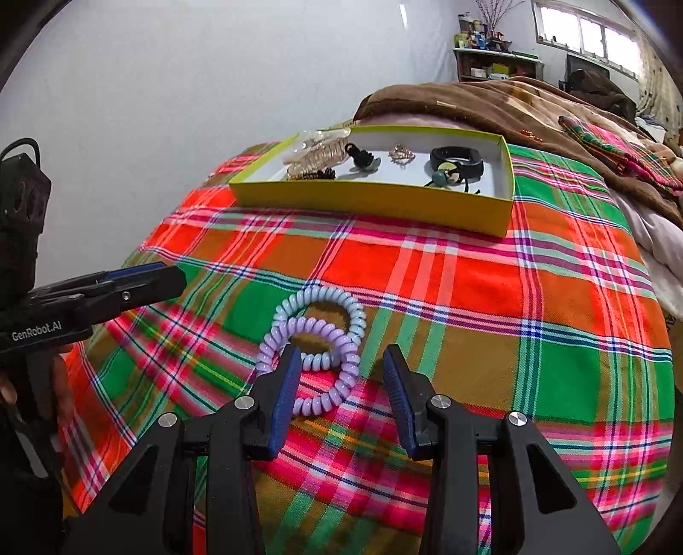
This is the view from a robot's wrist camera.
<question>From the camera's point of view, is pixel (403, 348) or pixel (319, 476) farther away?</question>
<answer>pixel (403, 348)</answer>
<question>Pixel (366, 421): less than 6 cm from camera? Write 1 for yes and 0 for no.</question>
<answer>0</answer>
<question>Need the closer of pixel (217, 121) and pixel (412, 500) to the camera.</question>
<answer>pixel (412, 500)</answer>
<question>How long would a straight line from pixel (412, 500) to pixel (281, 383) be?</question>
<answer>7.8 cm</answer>
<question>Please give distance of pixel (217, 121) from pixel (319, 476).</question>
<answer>105.4 cm</answer>
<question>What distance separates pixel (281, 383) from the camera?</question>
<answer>9.1 cm</answer>
